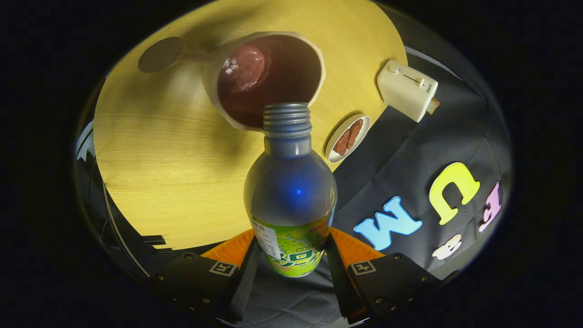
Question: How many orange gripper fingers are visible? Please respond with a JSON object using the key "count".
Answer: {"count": 2}

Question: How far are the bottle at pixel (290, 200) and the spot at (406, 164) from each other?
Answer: around 70.3 centimetres

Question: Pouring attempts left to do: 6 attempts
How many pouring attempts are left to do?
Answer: 6 attempts

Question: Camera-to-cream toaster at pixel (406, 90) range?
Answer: around 24.7 centimetres

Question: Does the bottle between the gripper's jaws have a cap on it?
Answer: No, the bottle has no cap on its threaded neck.

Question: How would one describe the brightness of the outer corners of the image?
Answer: Very dark, almost black

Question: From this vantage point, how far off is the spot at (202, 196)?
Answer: around 26.2 centimetres

